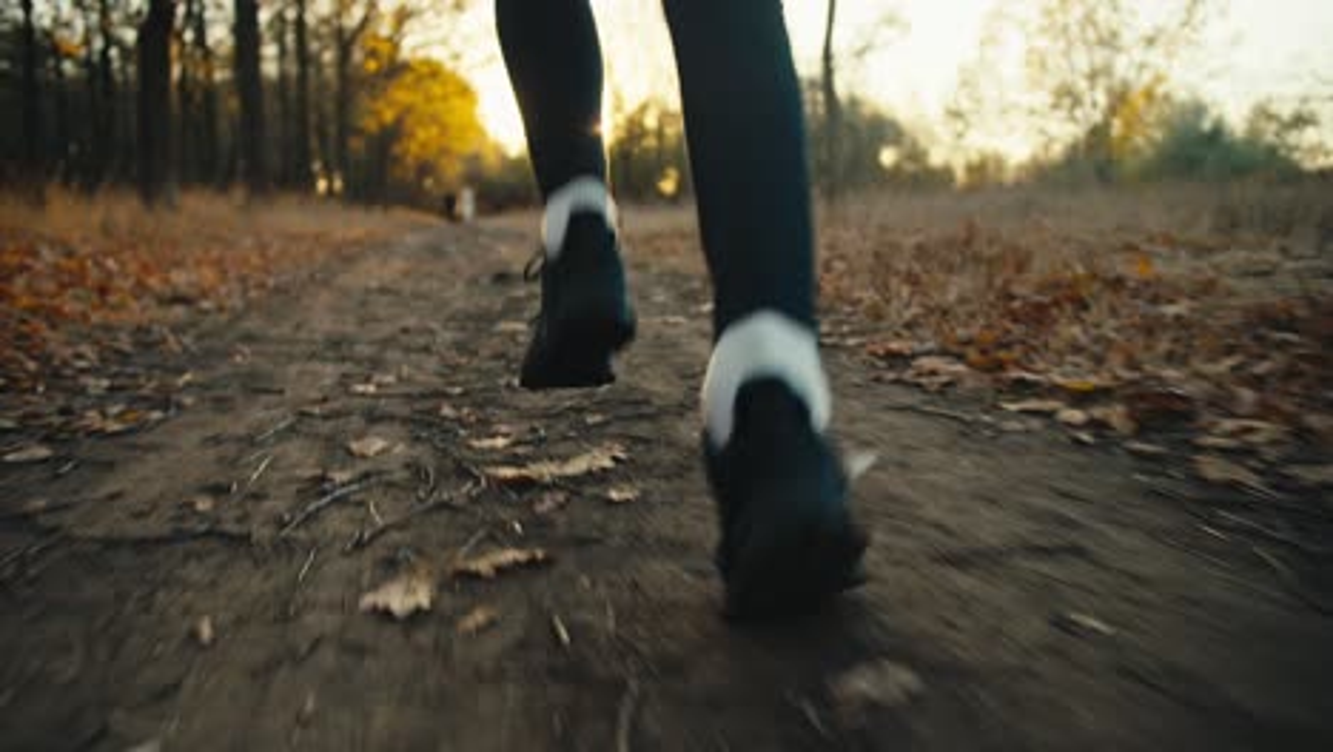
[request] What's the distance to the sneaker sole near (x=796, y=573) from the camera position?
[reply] Maybe 52 cm.
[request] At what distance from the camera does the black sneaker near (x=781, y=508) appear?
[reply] Depth: 50 cm.
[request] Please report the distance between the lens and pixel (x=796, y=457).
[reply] About 52 cm.
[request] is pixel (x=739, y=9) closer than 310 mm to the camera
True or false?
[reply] false
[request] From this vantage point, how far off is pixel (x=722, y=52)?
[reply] It's about 57 cm away.
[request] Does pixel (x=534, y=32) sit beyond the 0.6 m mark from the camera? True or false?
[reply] true
